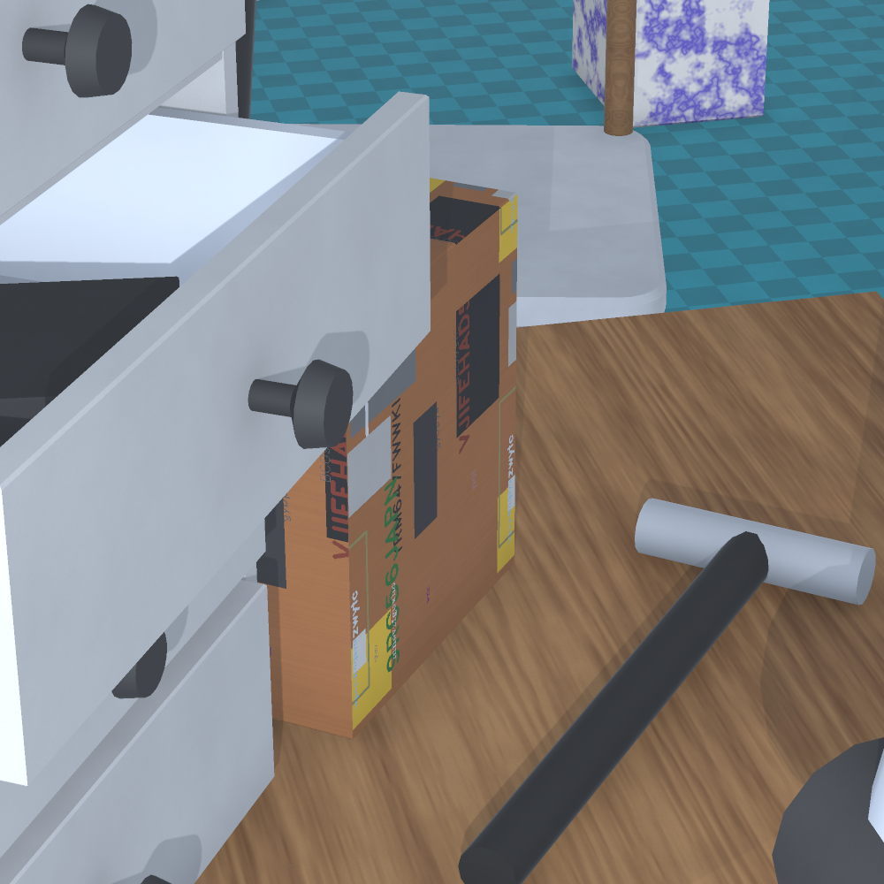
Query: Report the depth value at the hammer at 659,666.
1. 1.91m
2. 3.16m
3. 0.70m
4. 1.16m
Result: 4
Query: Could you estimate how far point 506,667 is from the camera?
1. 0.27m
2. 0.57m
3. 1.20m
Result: 3
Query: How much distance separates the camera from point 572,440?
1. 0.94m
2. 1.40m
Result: 2
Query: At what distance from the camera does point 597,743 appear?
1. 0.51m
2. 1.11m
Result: 2
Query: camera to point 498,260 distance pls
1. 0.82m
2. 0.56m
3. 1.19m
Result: 3
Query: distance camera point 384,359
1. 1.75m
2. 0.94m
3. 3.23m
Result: 2
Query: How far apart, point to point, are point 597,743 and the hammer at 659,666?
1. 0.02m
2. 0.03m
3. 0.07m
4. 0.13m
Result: 3
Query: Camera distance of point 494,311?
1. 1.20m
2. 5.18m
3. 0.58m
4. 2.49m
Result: 1
